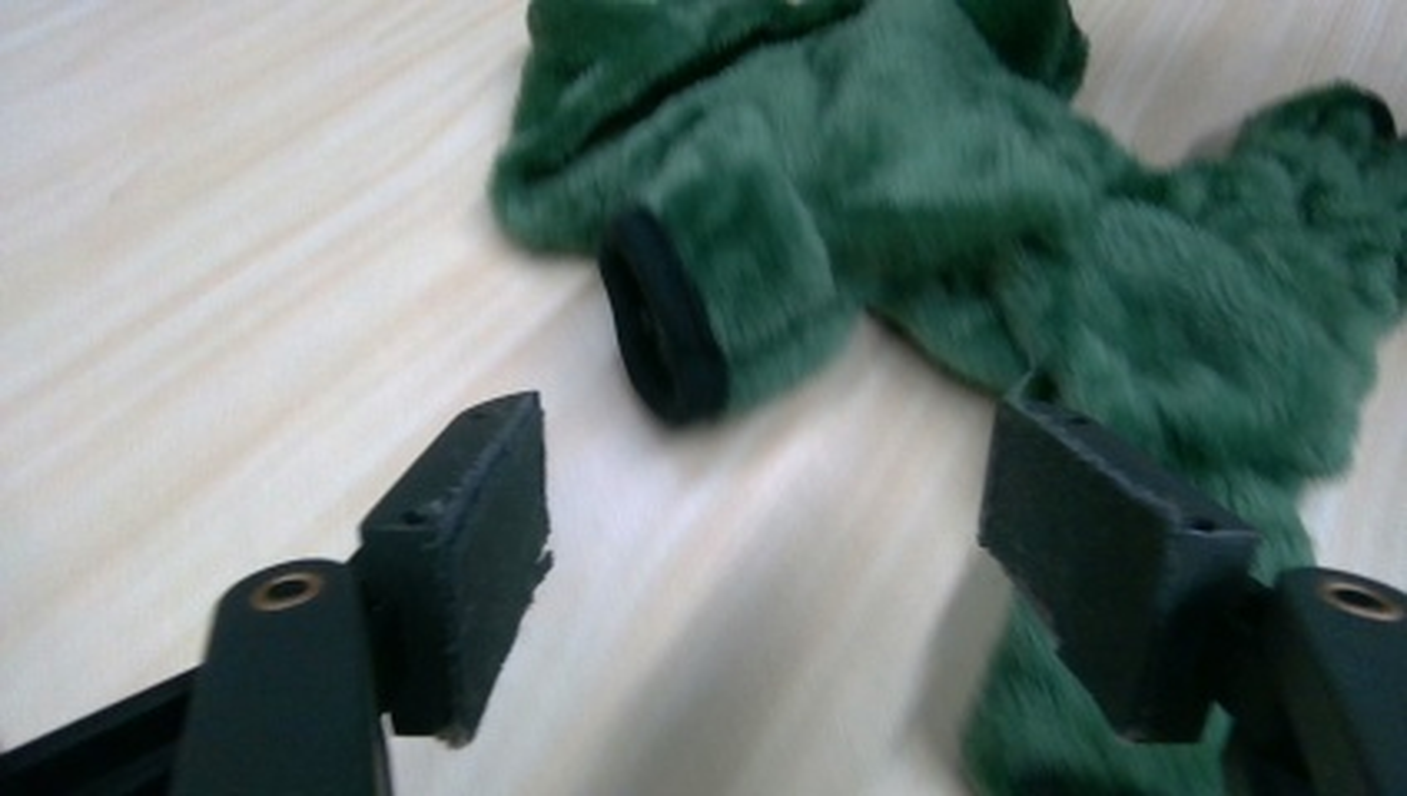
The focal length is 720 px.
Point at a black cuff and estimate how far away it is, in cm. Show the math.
Location: (662, 333)
Edges: (617, 218), (697, 418)
Span in pixels = √((697 − 617)² + (418 − 218)²) = 215 px
True span ≈ 4.6 cm
Distance = focal length × true span / span in pixels = 720 × 4.6 / 215 = 15.4 cm
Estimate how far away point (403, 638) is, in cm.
6.8
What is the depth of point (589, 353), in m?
0.186
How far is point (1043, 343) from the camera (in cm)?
15.6
